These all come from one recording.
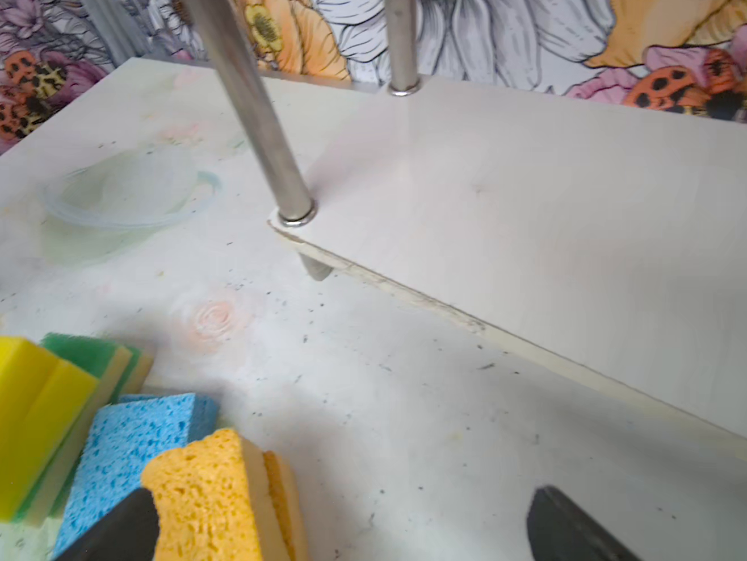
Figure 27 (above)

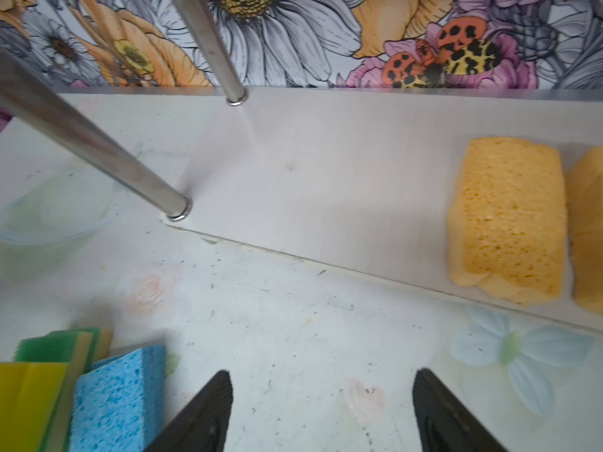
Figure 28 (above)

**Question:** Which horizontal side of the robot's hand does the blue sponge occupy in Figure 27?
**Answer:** left

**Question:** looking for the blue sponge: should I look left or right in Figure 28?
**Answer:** left

